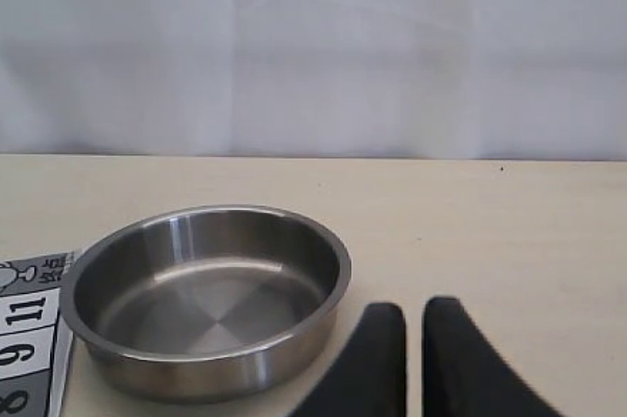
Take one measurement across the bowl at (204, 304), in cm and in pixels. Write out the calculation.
Real span: about 16.4 cm
Edge pixels: (60, 304), (337, 304)
Span in pixels = 337 - 60 = 277 px
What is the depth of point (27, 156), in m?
0.727
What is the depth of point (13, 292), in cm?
51.1
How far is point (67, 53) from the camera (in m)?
0.679
